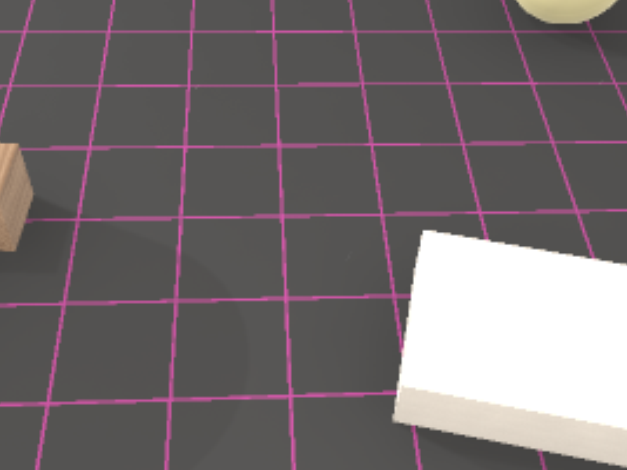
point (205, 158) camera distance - 33.4 centimetres
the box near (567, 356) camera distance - 25.5 centimetres
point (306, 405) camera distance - 26.7 centimetres
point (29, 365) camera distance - 27.2 centimetres
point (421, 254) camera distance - 27.8 centimetres
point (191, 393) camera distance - 26.8 centimetres
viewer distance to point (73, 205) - 31.6 centimetres
